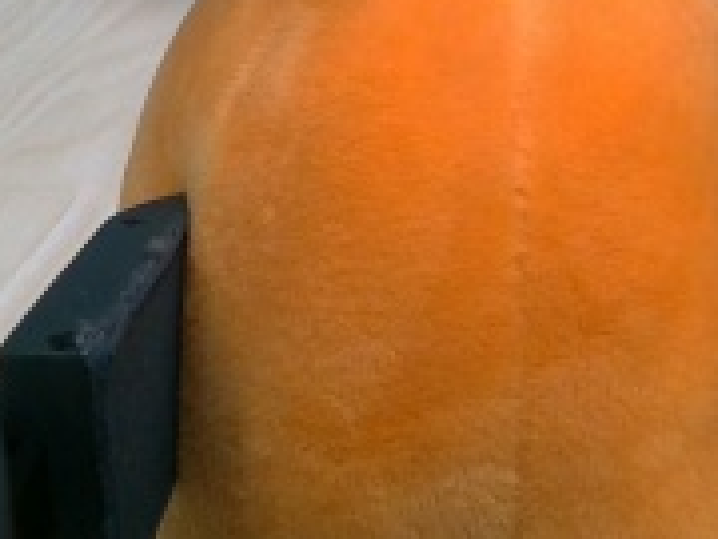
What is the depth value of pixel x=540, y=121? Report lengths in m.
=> about 0.073 meters
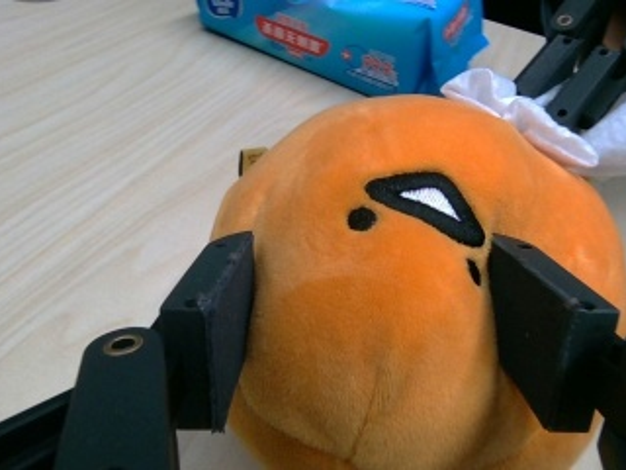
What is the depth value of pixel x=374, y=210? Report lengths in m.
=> about 0.088 meters
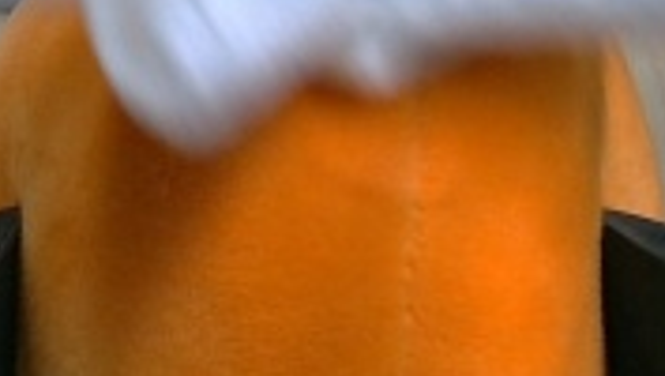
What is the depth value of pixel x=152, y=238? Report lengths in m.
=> about 0.071 meters
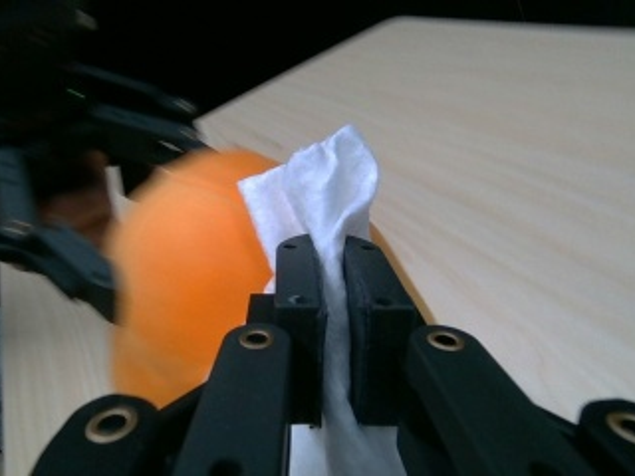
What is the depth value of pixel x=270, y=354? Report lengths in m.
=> about 0.064 meters
